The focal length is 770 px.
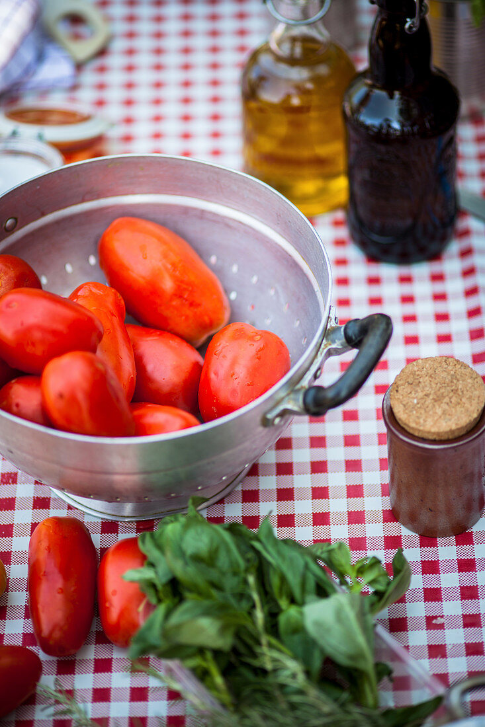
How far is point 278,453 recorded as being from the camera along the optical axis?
2.68 ft

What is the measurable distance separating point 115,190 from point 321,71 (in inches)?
12.8

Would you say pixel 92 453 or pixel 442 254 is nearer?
pixel 92 453

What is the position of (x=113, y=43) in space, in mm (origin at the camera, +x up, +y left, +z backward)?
(554, 223, -1329)

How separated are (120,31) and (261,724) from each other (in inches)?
47.4

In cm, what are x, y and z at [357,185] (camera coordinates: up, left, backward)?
(22, -14, -93)

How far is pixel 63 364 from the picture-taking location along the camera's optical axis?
58 centimetres

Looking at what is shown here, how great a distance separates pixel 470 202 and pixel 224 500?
551 millimetres

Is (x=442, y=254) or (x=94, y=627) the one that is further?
(x=442, y=254)

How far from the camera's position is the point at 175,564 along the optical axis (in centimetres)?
56

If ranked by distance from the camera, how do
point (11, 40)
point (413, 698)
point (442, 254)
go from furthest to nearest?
point (11, 40)
point (442, 254)
point (413, 698)

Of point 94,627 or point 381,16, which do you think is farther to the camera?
point 381,16

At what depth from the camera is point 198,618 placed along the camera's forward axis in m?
0.52

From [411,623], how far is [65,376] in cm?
37

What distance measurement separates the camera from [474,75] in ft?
3.75

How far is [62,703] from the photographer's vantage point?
61 centimetres

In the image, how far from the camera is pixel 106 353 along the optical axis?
677 mm

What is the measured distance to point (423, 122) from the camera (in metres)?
0.85

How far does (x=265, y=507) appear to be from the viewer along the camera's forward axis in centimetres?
77

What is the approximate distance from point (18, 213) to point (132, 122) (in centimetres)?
47

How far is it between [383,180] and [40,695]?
0.65 meters

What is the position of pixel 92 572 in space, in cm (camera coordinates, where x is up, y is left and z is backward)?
(-18, 13, -65)

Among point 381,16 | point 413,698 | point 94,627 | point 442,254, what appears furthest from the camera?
point 442,254
